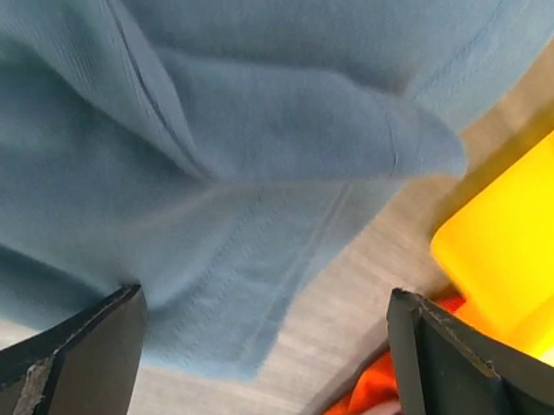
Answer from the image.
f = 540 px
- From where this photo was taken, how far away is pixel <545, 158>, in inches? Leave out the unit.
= 6.6
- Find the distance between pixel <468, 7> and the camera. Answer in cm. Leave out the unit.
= 13.7
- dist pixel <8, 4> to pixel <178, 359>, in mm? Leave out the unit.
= 104
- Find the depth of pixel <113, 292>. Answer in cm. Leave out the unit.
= 13.5
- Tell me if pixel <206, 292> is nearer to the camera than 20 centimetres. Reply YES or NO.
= YES
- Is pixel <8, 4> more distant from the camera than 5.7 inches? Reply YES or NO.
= NO
